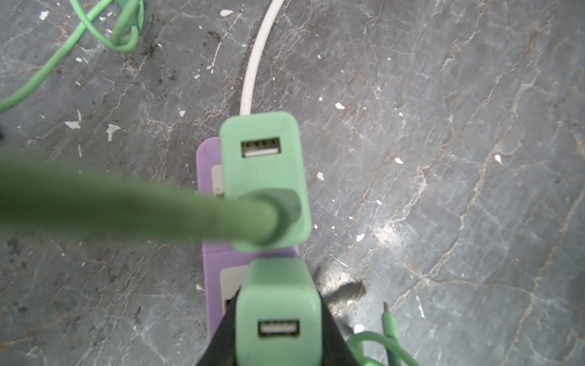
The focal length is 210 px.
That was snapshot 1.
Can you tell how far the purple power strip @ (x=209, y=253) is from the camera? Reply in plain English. 10.3 centimetres from the camera.
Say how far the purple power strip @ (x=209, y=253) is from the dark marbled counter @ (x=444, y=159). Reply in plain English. That's roughly 17.2 centimetres.
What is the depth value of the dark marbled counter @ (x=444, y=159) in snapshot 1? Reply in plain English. It's roughly 15.2 centimetres from the lens.
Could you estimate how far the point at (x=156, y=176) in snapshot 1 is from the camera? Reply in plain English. 13.5 centimetres, roughly.
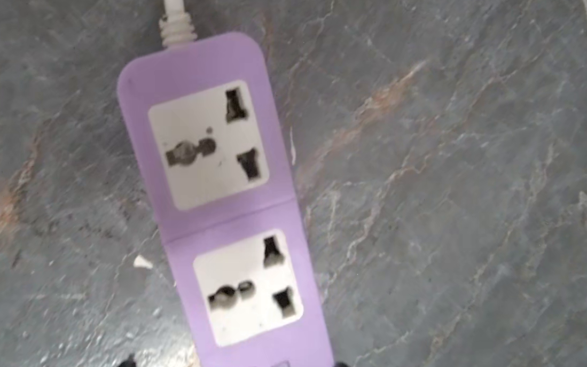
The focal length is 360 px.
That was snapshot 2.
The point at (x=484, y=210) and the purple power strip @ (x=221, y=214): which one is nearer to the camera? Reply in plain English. The purple power strip @ (x=221, y=214).
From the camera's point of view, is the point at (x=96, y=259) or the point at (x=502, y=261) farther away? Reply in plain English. The point at (x=502, y=261) is further away.
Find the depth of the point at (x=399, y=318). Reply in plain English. It's roughly 18.9 centimetres from the lens.
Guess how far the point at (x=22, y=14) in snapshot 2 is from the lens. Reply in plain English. Approximately 11.5 centimetres.
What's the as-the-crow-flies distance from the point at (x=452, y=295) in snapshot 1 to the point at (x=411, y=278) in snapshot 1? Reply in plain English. Close to 3.2 centimetres.
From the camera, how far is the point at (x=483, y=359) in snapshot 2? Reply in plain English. 21.0 centimetres.
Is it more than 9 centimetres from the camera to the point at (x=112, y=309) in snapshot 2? Yes.
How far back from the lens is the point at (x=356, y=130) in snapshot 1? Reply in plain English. The point at (x=356, y=130) in snapshot 1 sits about 14.9 centimetres away.
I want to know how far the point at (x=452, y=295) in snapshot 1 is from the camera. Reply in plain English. Close to 14.2 centimetres.
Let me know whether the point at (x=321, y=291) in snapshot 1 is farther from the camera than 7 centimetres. Yes.
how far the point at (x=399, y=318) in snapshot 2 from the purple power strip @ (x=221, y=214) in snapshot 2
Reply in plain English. They're about 11.4 centimetres apart.
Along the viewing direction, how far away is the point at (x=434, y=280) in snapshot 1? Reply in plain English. Approximately 14.2 centimetres.
